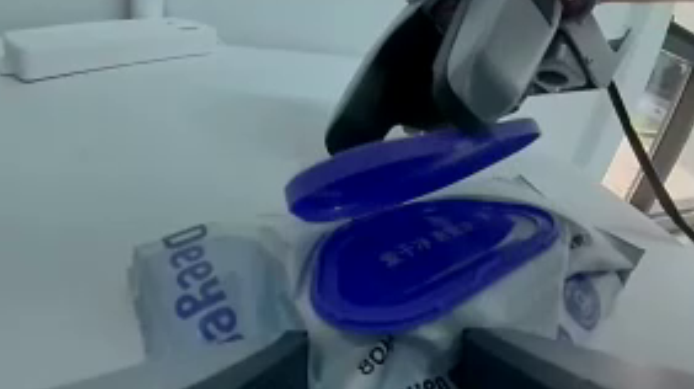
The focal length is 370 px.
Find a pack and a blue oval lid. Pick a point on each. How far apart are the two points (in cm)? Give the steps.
Pack: at (203, 286), depth ≈ 10.7 cm
Blue oval lid: at (412, 171), depth ≈ 11.5 cm
Offset across the image ≈ 7.5 cm
Depth offset = 11.5 - 10.7 = 0.8 cm
Total distance = √(offset across the image² + depth offset²) = √(7.5² + 0.8²) = 7.5 cm
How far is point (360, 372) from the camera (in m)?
0.093
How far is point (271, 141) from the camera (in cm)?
26.1
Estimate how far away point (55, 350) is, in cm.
9.1
